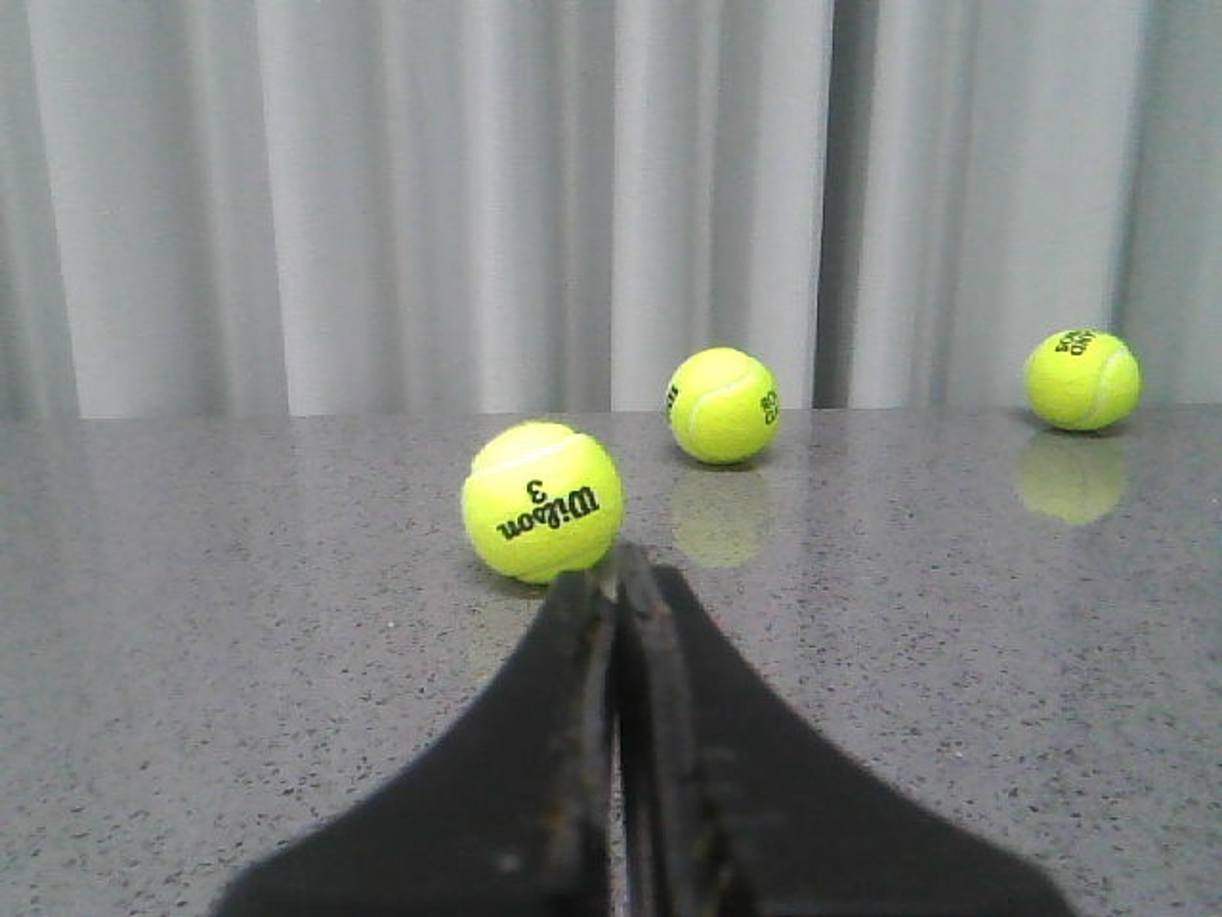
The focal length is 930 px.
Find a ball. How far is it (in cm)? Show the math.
Position in the image: (541, 488)
Edges: (467, 527), (617, 472)
Size in pixels = √((617 − 467)² + (527 − 472)²) = 160 px
Physical size ≈ 6.7 cm
Depth = focal length × physical size ÷ size in pixels = 930 × 6.7 ÷ 160 = 38.9 cm
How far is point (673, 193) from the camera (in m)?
0.65
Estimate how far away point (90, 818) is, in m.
0.26
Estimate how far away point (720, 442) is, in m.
0.54
